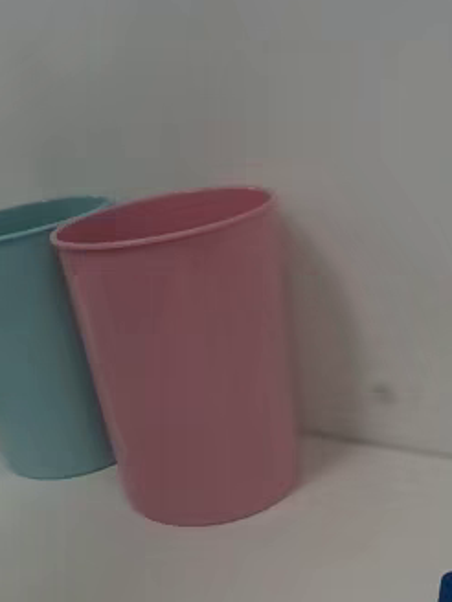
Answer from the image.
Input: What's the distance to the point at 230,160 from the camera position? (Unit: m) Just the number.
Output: 0.595
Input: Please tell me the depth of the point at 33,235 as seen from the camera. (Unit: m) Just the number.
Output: 0.544
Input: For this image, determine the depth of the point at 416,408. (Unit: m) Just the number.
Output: 0.579
